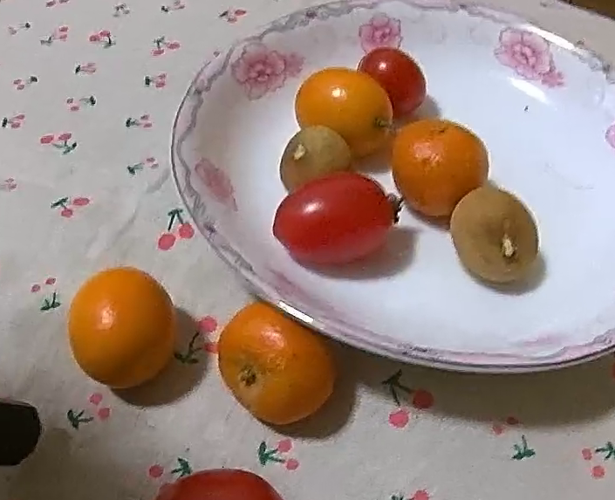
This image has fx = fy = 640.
front-most of the spot at pixel [571, 141], the spot at pixel [409, 448]: the spot at pixel [409, 448]
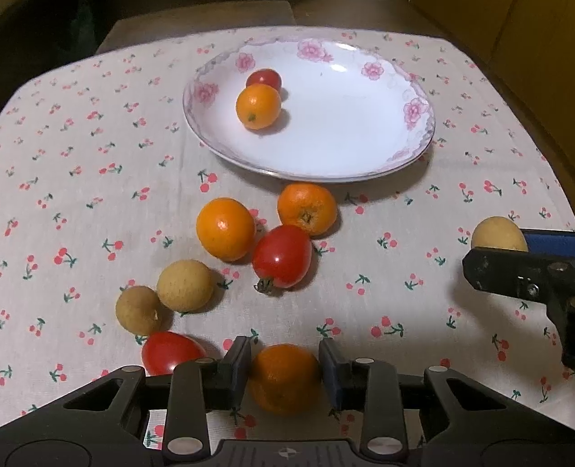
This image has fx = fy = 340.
front-most of the spot at pixel [246, 445], the spot at pixel [304, 388]: the spot at pixel [246, 445]
